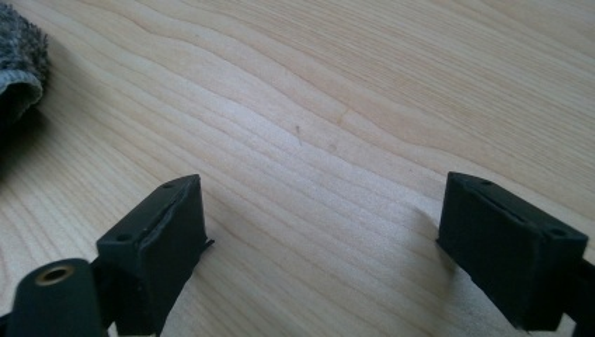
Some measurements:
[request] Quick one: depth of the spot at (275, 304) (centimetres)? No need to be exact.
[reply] 9 cm
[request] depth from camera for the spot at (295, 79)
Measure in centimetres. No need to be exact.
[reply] 14 cm
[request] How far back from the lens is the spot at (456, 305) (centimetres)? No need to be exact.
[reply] 9 cm
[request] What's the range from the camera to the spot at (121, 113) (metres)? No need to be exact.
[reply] 0.13 m
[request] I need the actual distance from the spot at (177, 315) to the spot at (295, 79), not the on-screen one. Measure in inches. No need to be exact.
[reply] 4 in
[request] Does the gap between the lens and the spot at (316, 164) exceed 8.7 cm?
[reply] Yes
